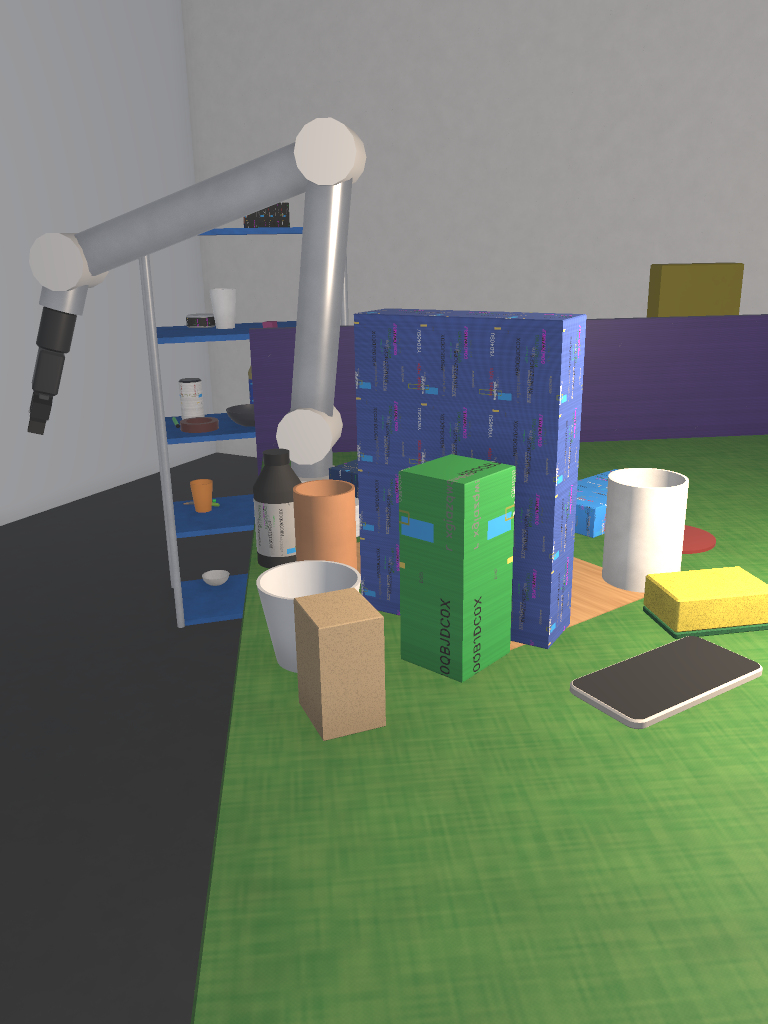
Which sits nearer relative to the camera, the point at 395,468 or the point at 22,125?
the point at 395,468

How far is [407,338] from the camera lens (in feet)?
2.512

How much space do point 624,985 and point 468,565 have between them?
1.096 ft

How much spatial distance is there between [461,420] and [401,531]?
11.6 centimetres

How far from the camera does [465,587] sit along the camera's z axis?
70.2cm

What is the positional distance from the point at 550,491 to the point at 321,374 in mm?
526

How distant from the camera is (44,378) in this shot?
1236 millimetres

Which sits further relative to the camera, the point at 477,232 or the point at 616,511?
the point at 477,232

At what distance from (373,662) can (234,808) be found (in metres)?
0.144

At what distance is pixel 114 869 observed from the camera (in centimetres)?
153.3

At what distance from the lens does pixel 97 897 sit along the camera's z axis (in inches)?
57.80

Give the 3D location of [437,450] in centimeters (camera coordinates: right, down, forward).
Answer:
(4.9, -5.6, 78.1)

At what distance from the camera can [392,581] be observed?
0.848 m

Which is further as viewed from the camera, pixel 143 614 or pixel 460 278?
pixel 460 278

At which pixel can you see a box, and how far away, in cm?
(456,564), 69.8 cm

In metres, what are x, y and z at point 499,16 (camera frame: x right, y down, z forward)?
(0.437, -1.873, 3.248)

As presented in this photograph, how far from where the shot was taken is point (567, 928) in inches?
18.44

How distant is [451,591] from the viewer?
709mm

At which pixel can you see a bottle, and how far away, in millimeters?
(275,509), 961 millimeters
